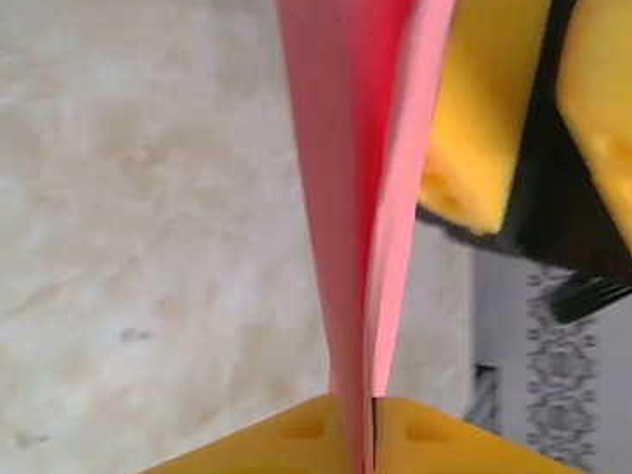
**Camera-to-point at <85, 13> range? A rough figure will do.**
241 mm

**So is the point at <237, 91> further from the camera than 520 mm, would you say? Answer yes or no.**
No

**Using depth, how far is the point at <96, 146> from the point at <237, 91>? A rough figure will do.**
89 mm

